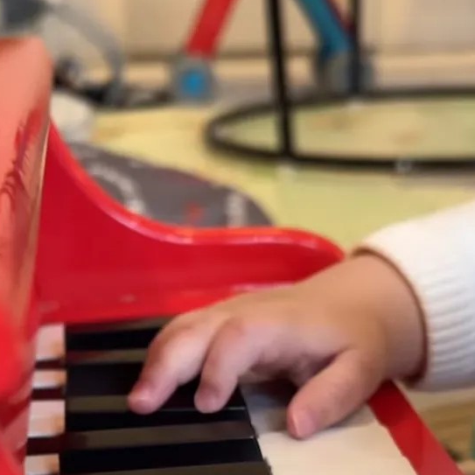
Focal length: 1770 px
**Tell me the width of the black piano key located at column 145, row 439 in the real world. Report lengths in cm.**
Roughly 1.3 cm.

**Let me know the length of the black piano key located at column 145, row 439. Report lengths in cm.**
Approximately 6.8 cm.

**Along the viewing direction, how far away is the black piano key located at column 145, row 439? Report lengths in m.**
About 0.527 m from the camera.

